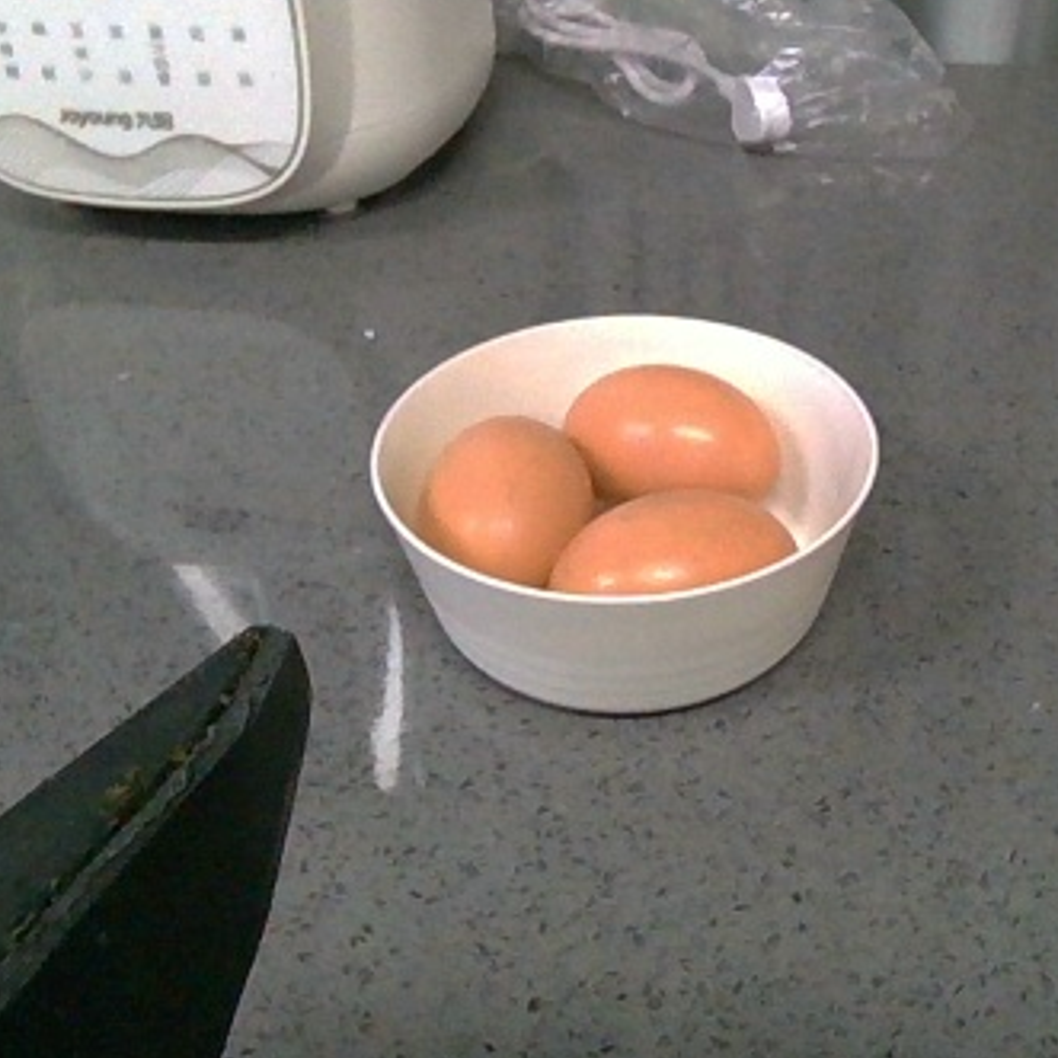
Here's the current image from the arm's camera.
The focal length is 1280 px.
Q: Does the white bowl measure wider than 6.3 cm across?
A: yes
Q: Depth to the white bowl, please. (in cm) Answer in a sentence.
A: The depth of the white bowl is 26.8 cm.
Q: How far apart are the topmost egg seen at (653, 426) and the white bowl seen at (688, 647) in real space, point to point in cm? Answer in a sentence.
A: In the real scene, the topmost egg seen at (653, 426) and the white bowl seen at (688, 647) are separated by 7.1 cm, point to point.
